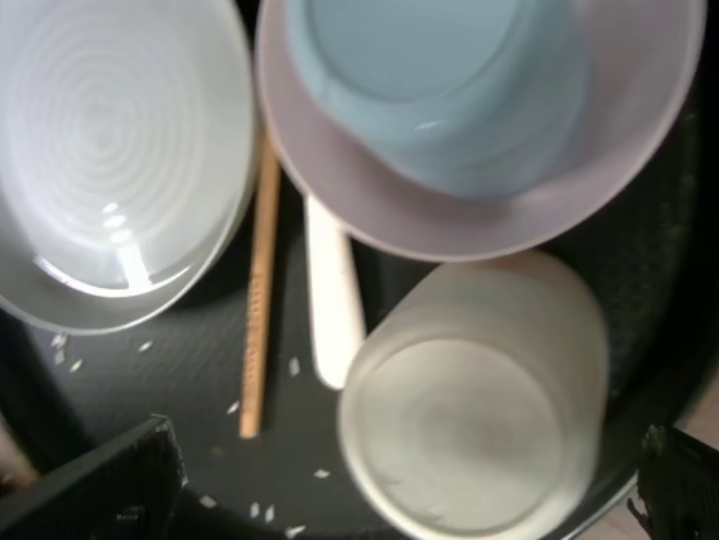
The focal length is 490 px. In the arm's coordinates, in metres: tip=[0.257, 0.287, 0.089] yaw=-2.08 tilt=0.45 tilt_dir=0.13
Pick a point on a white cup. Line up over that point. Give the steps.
White cup: at (475, 398)
Going straight down, the gripper lands at: (423, 424)
Error right in the picture ≈ 0.012 m
Error up in the picture ≈ 0.007 m
Picture right, in the arm's axes = (cos(yaw), sin(yaw)) = (cos(-2.08), sin(-2.08)) = (-0.487, -0.873)
Picture up, in the arm's axes = (-sin(yaw), cos(yaw)) = (0.873, -0.487)
Move = error right × picture right + error up × picture up = 0.012 × (-0.487, -0.873) + 0.007 × (0.873, -0.487) = (0.000, -0.014) m
Goal = tip + move = (0.257, 0.287) + (0.000, -0.014) = (0.257, 0.273) m
Length of the move = √(0.000² + (-0.014)²) = 0.014 m
Already lined up (within 0.02 m)? 0.014 < 0.02, so yes
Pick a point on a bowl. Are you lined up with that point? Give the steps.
Bowl: at (429, 225)
Going straight down, the gripper lands at: (423, 424)
Error right in the picture ≈ -0.013 m
Error up in the picture ≈ 0.043 m
Picture right, in the arm's axes = (cos(yaw), sin(yaw)) = (cos(-2.08), sin(-2.08)) = (-0.487, -0.873)
Picture up, in the arm's axes = (-sin(yaw), cos(yaw)) = (0.873, -0.487)
Move = error right × picture right + error up × picture up = -0.013 × (-0.487, -0.873) + 0.043 × (0.873, -0.487) = (0.044, -0.010) m
Goal = tip + move = (0.257, 0.287) + (0.044, -0.010) = (0.301, 0.277) m
Length of the move = √(0.044² + (-0.010)²) = 0.045 m
Lined up (within 0.02 m)? 0.045 ≥ 0.02, so no
